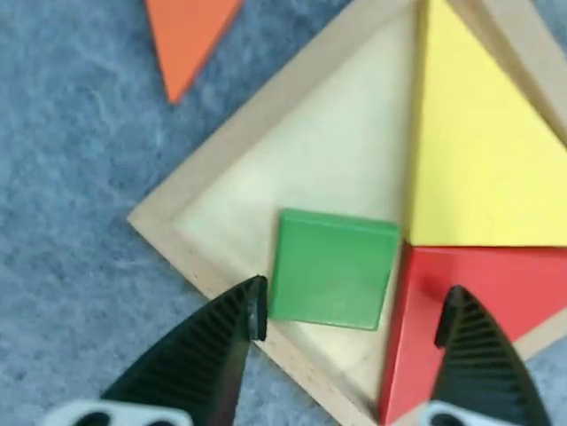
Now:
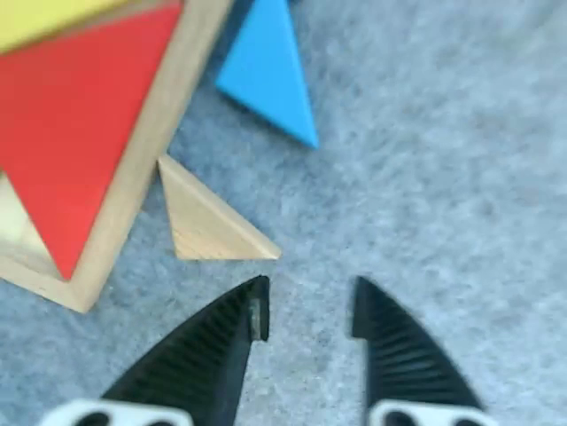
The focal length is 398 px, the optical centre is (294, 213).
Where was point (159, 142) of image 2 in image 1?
[544, 346]
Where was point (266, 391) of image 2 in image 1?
out of view
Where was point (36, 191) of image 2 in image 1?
[416, 353]
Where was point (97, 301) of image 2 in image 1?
out of view
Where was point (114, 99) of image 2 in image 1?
[536, 307]
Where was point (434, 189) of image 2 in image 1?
out of view
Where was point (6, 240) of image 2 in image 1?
[343, 375]
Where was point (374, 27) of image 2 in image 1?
out of view
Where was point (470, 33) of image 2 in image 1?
out of view
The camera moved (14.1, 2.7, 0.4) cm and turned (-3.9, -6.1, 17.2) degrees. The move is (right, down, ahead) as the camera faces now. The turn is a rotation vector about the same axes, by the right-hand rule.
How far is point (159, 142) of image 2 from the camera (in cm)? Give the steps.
In image 1: (544, 346)
Lens distortion: small
Without the rotation = (544, 346) rotated by (3.9, 6.1, -17.2) degrees = (630, 235)
Shift in x = 630 - 159 = 471 px
Pixels from centre = 630 - 294 = 336 px
Depth = (focal length × move right - pixels from centre × move ahead) / shift = (398 × 14.1 - 336 × 0.4) / 471 = (5611.8 - 134.4) / 471 = 5477.4 / 471 = 11.6 cm
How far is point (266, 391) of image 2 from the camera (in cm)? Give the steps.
In image 1: out of view, so can't triangulate
Depth by eye ≈ 16.4 cm
